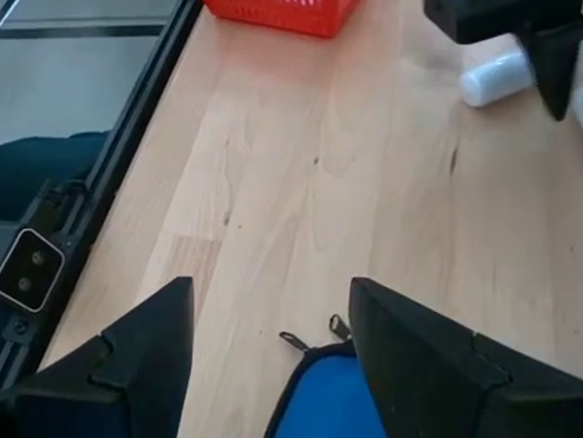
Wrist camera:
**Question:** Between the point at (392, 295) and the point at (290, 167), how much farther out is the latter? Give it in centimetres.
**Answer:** 22.3 cm.

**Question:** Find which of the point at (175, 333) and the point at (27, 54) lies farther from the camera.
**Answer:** The point at (27, 54).

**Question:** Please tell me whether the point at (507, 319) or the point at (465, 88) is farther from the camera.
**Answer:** The point at (465, 88).

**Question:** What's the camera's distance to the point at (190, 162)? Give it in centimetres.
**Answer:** 33.4 cm.

